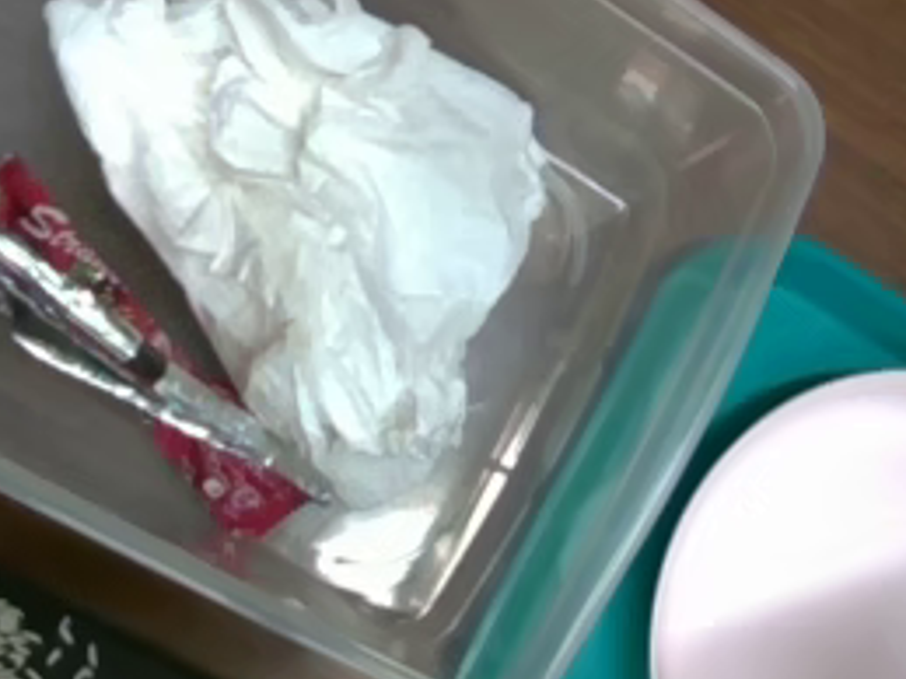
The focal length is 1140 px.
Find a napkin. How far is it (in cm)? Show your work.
Pixel: (313, 194)
Edges: (176, 274), (486, 77)
Apparent size = sqrt((486 - 176)**2 + (274 - 77)**2) = 367 px
True size ~ 10.9 cm
Distance = focal length * true size / apparent size = 1140 * 10.9 / 367 = 33.9 cm
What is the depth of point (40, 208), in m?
0.325
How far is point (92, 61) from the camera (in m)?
0.313
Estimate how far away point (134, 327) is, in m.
0.303
